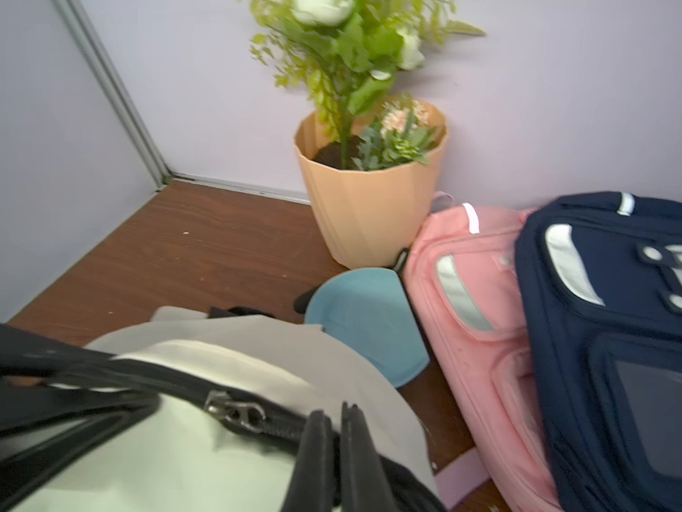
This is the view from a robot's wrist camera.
Estimate the true distance between the small metal slider at pixel x=234, y=417 and the spot at x=403, y=117. Use a full sentence.
Answer:
The Euclidean distance from the small metal slider at pixel x=234, y=417 to the spot at x=403, y=117 measures 14.6 inches.
Is the distance from the camera to the small metal slider at pixel x=234, y=417 greater than the distance to the spot at x=562, y=476? (Y/N)
Answer:
N
Which is the far one, the spot at x=28, y=263 or the spot at x=92, y=195? Use a full sentence.
Answer:
Ranking the spot at x=28, y=263 and the spot at x=92, y=195 by depth, the farther comes out as the spot at x=92, y=195.
Depth of the spot at x=403, y=117 from the viewer? Use a full sentence.
Answer:
The camera is separated from the spot at x=403, y=117 by 15.3 inches.
What's the depth to the spot at x=455, y=30? Use a full sentence.
Answer:
The depth of the spot at x=455, y=30 is 14.4 inches.
How far is the spot at x=373, y=471 from me, looking through this camera? Use a full sentence.
Answer:
The camera sees the spot at x=373, y=471 at a depth of 2.4 inches.
